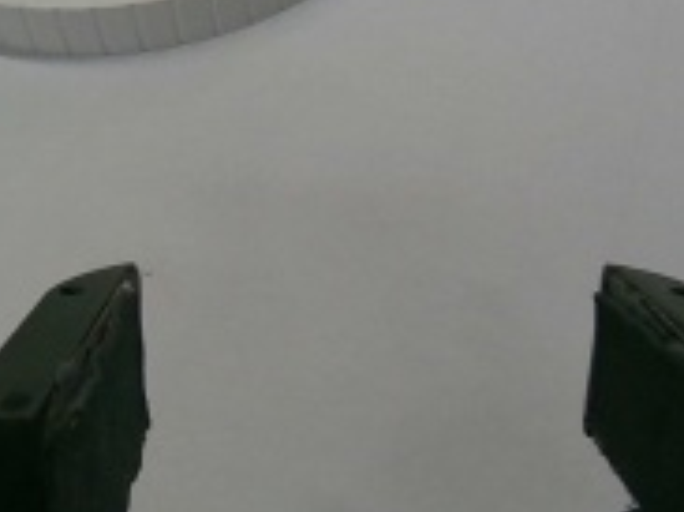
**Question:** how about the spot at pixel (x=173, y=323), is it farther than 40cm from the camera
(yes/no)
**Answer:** no

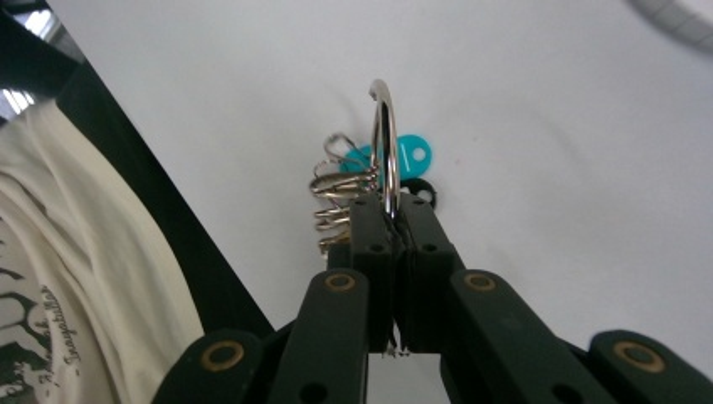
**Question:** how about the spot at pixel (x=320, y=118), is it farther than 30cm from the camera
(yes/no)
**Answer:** no

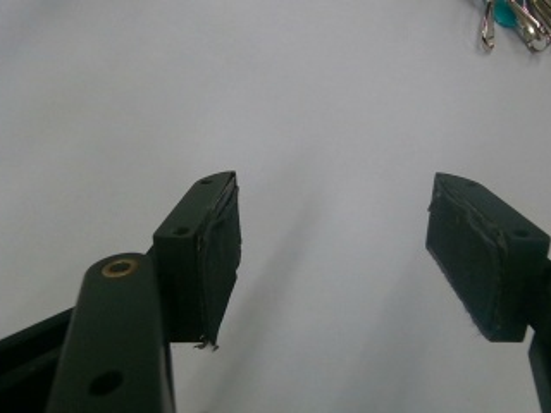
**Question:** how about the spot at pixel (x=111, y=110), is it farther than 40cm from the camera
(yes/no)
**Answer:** no

